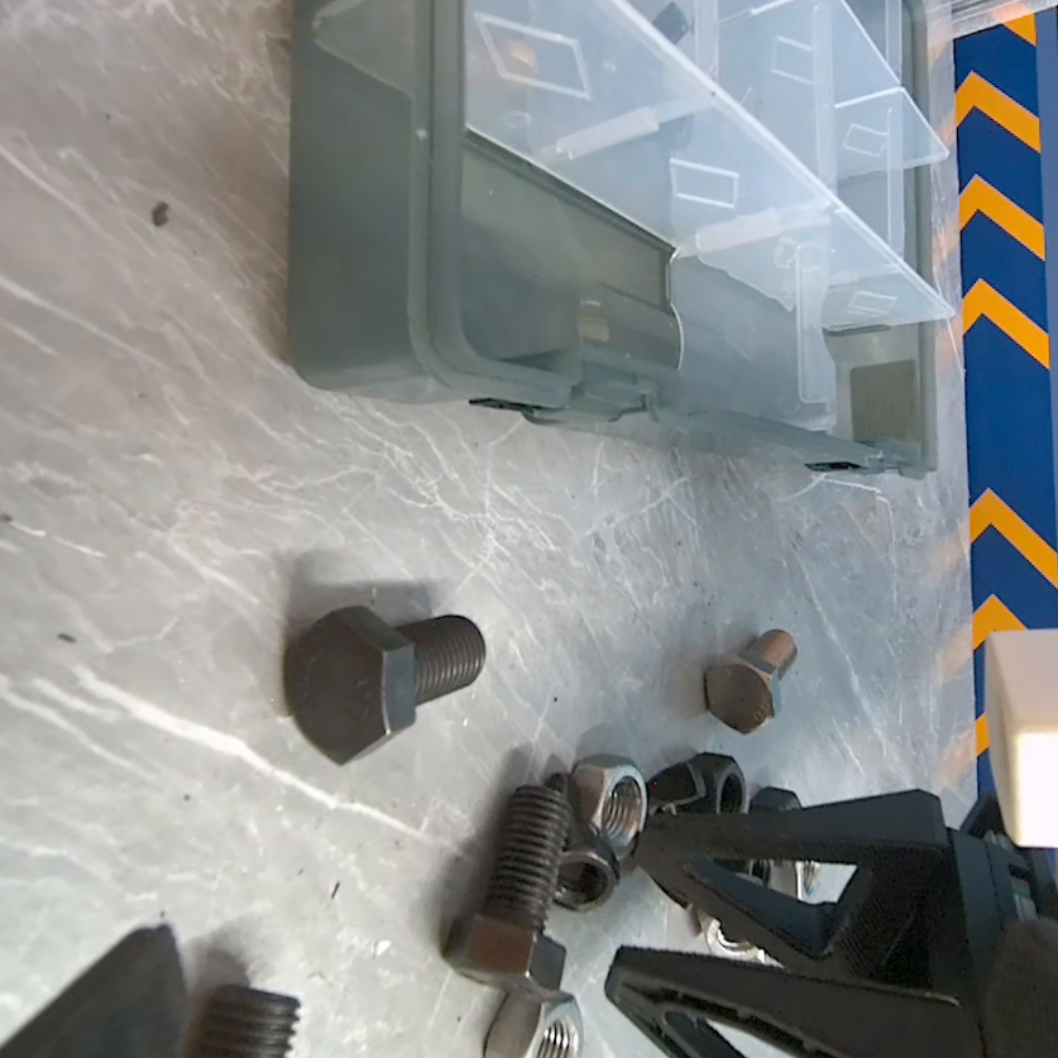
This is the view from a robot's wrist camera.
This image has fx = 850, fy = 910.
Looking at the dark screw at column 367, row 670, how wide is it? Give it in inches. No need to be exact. 1 in
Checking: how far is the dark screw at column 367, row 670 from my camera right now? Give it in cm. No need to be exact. 15 cm
